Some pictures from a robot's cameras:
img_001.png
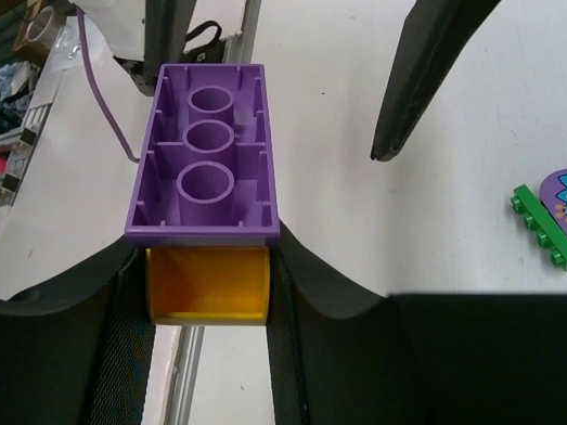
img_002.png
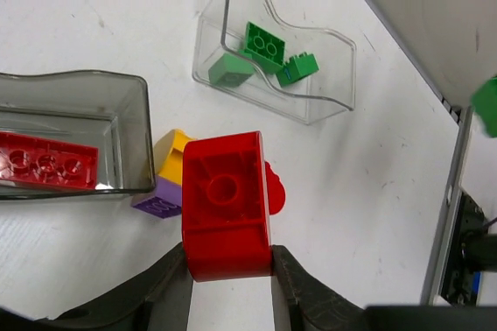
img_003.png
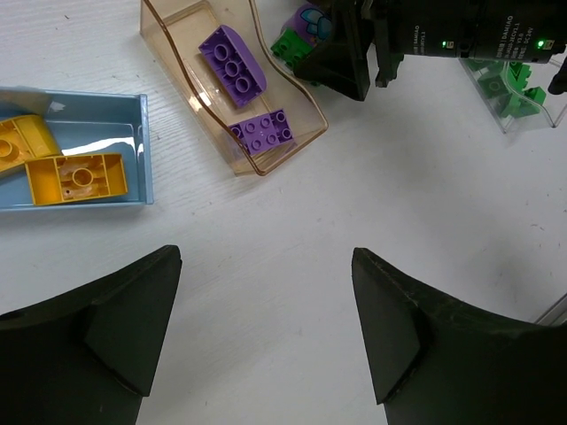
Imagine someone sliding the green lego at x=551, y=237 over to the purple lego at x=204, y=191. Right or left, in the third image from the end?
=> Left.
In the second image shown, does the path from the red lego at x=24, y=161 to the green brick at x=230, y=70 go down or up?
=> Up.
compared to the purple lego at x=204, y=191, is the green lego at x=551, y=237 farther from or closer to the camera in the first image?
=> Farther.
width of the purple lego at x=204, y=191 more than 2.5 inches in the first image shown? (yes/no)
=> No.
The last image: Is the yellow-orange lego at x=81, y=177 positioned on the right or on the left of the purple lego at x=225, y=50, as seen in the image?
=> Left.
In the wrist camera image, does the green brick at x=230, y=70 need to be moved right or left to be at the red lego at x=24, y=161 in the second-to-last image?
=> Left.
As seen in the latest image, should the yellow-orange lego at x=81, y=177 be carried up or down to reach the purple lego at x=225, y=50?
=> Up.
